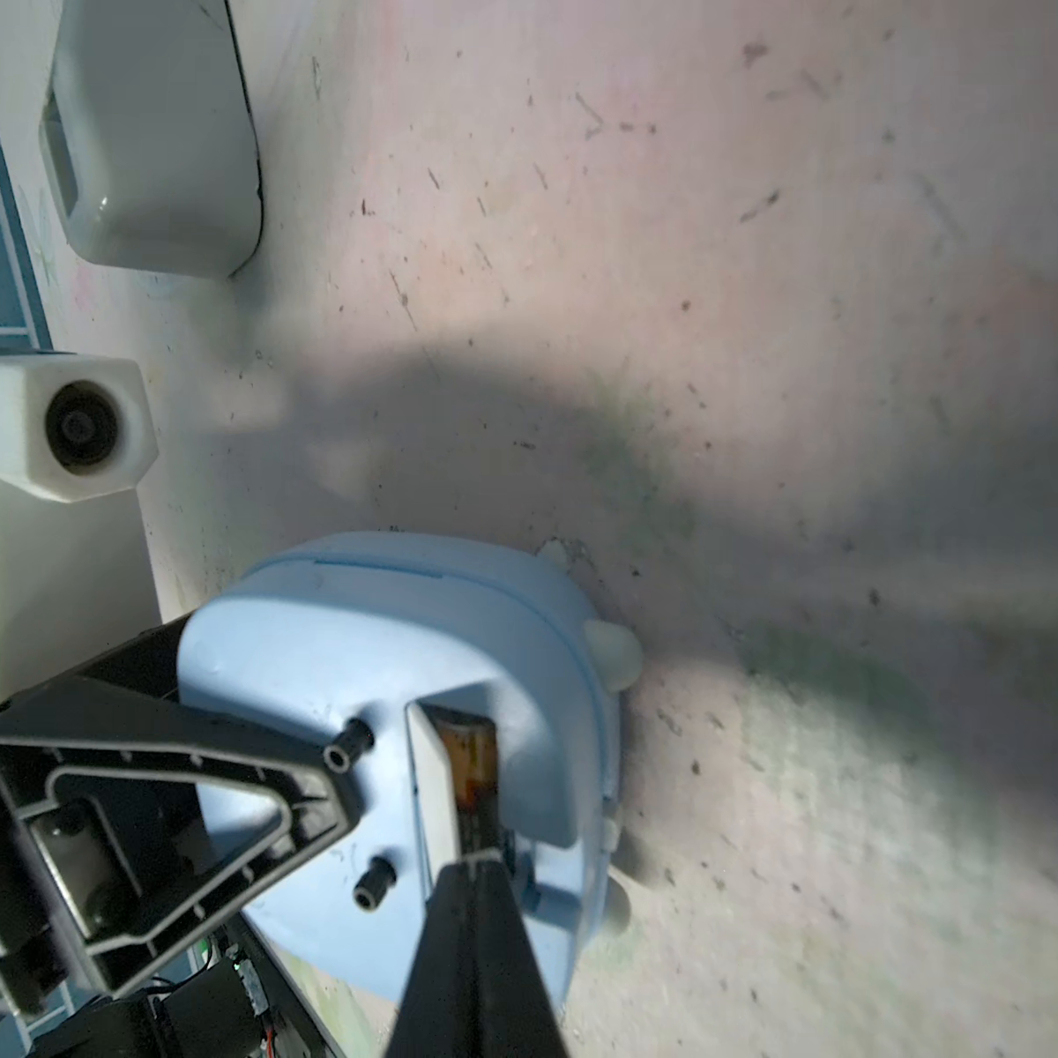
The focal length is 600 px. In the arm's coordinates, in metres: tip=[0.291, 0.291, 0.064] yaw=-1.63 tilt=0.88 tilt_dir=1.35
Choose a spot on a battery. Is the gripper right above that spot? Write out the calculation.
Battery: at (480, 779)
Going straight down, the gripper lands at: (533, 837)
Offset right in the image ≈ -0.007 m
Offset up in the image ≈ 0.012 m
Image right, in the arm's axes = (cos(yaw), sin(yaw)) = (cos(-1.63), sin(-1.63)) = (-0.059, -0.998)
Image up, in the arm's axes = (-sin(yaw), cos(yaw)) = (0.998, -0.059)
Move = offset right × image right + offset up × image up = -0.007 × (-0.059, -0.998) + 0.012 × (0.998, -0.059) = (0.012, 0.006) m
Target = tip + move = (0.291, 0.291) + (0.012, 0.006) = (0.303, 0.297) m
Distance to move = √(0.012² + 0.006²) = 0.013 m
Lined up (within 0.02 m)? 0.013 < 0.02, so yes
